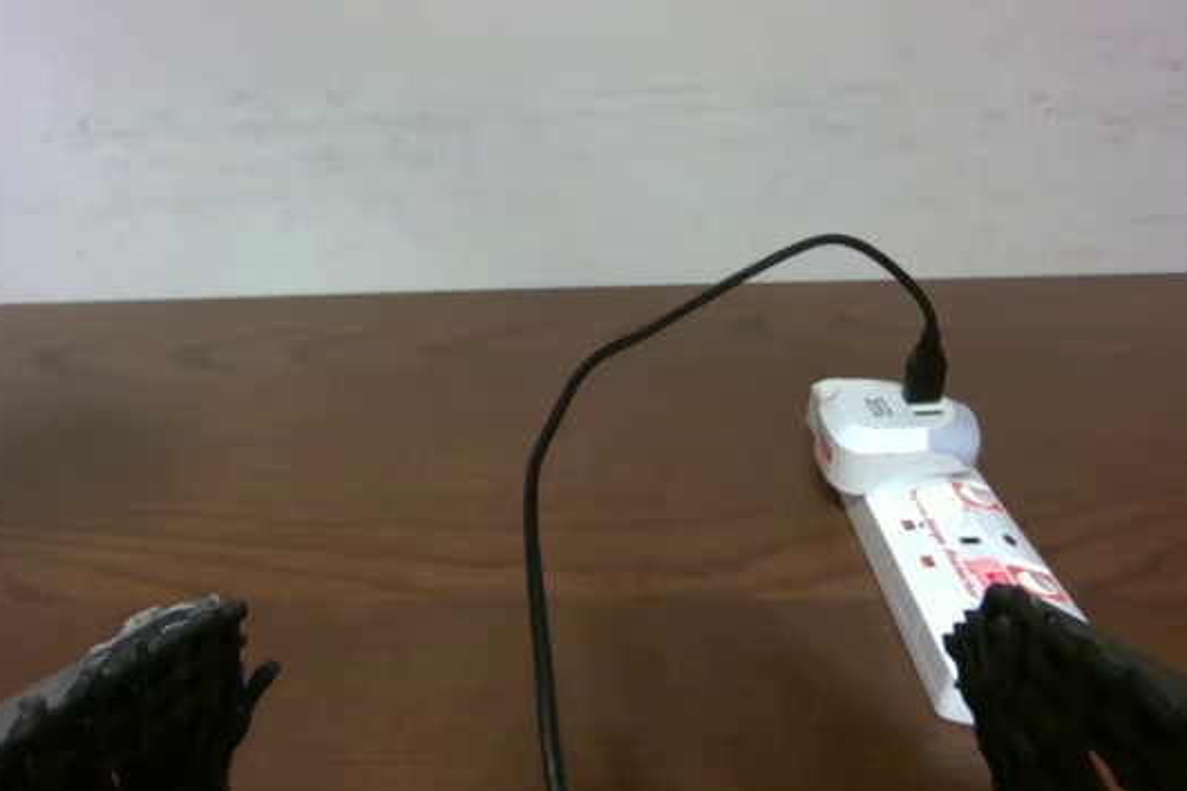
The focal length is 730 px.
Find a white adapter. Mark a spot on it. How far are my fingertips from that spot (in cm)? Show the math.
Where the fingertips would meet: at (585, 664), depth ≈ 9.5 cm
White adapter: at (895, 448), depth ≈ 32.4 cm
Ahead = object depth - fingertip depth = 32.4 - 9.5 = 22.9 cm
Right of the fingertips ≈ 13.8 cm
Down from the fingertips ≈ -1.3 cm
Straight-line distance = √(ahead² + right² + down²) = √(22.9² + 13.8² + (-1.3)²) = 26.8 cm
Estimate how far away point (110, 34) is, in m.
0.53
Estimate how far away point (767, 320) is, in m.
0.54
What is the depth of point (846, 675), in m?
0.28
